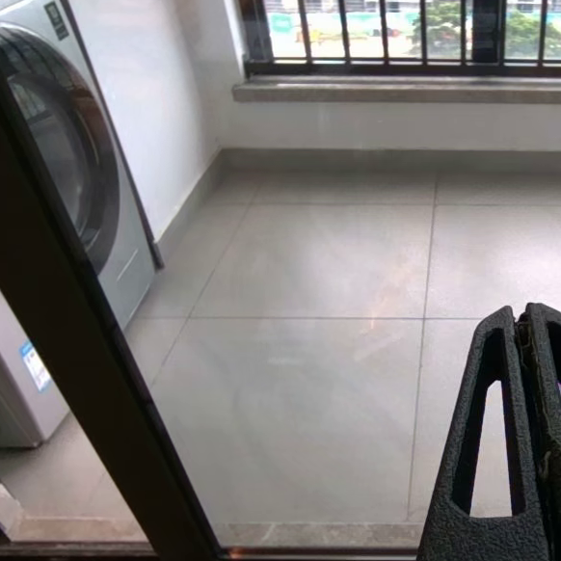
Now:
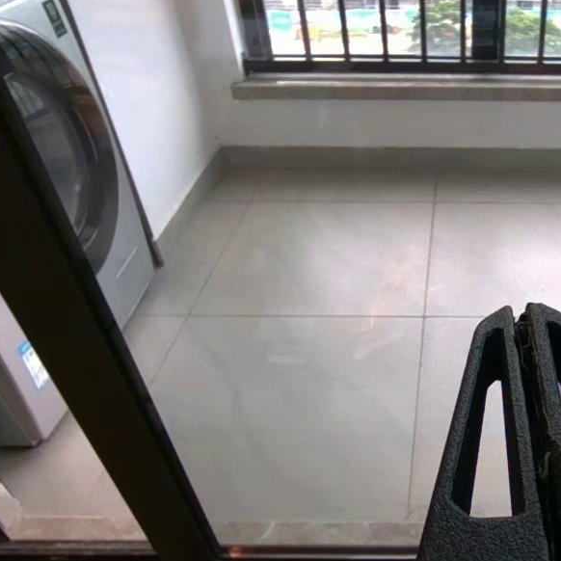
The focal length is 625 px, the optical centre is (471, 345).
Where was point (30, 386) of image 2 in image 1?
[31, 387]
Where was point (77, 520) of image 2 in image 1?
[78, 521]
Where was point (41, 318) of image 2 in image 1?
[43, 319]
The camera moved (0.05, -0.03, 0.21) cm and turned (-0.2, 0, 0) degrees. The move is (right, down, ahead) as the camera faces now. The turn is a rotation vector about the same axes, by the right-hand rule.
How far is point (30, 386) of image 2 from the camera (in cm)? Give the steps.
In image 1: (31, 387)
Lens distortion: too large to triangulate
Depth by eye ≈ 118.9 cm
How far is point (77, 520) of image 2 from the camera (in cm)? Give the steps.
In image 1: (78, 521)
Lens distortion: too large to triangulate
Depth by eye ≈ 113.9 cm
